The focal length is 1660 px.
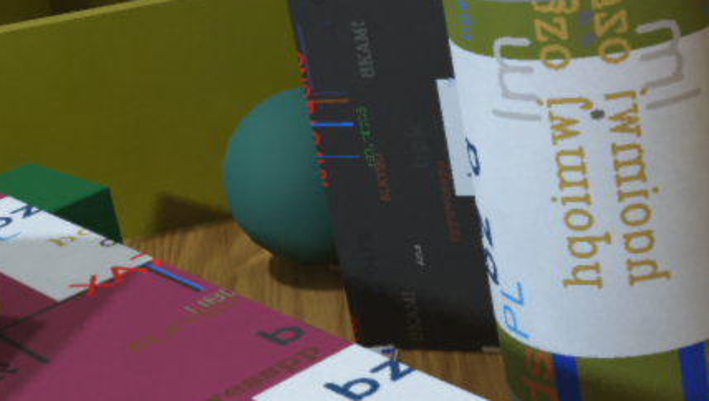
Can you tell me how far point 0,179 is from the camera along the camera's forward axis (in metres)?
0.489

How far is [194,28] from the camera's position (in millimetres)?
524

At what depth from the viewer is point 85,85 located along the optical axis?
20.78 inches

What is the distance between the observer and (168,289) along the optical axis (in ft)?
1.013

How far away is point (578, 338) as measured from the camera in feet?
1.145

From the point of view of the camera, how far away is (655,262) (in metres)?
0.338

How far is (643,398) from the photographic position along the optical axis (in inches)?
13.79

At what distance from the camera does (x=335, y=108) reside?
1.363 feet
